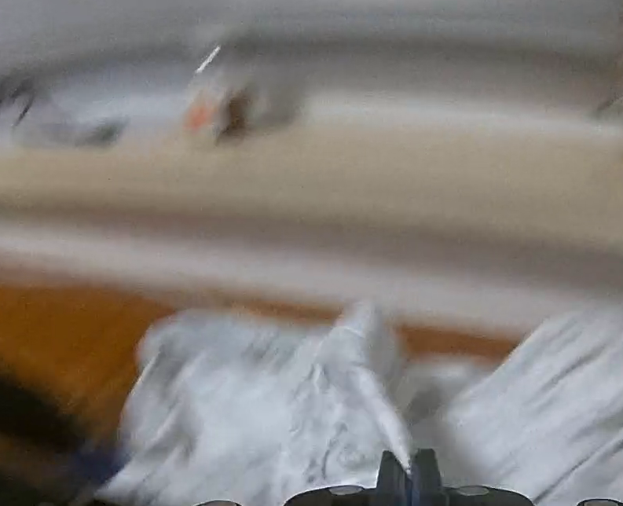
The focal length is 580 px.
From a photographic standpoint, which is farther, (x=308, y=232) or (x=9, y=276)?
(x=9, y=276)

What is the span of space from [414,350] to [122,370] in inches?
7.60

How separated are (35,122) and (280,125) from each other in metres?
0.258

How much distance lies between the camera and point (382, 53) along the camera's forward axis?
1.372 ft

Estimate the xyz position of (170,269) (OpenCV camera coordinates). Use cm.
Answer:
(-11.9, 1.2, 49.6)

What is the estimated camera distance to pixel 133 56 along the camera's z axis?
507 millimetres

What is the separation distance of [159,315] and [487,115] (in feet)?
0.936

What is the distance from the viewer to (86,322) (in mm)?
442

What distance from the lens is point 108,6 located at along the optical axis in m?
0.499

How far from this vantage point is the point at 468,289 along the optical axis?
15.34 inches

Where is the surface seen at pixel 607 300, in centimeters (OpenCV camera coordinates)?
(18.6, 2.8, 34.9)

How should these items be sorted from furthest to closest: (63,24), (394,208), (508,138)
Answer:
(63,24)
(508,138)
(394,208)

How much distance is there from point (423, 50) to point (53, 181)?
0.990 feet

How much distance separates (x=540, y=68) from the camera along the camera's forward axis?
1.298 feet

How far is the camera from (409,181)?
1.108 feet

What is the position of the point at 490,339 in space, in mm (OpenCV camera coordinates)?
(117, 56, 382)

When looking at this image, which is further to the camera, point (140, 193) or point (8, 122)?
point (8, 122)

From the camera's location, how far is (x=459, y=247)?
38.1cm

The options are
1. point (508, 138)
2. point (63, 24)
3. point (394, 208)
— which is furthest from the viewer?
point (63, 24)

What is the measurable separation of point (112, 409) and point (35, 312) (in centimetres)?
17.1

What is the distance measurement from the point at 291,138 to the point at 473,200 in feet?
0.544

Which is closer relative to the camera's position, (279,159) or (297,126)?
(279,159)

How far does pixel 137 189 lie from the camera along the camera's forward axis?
1.382ft
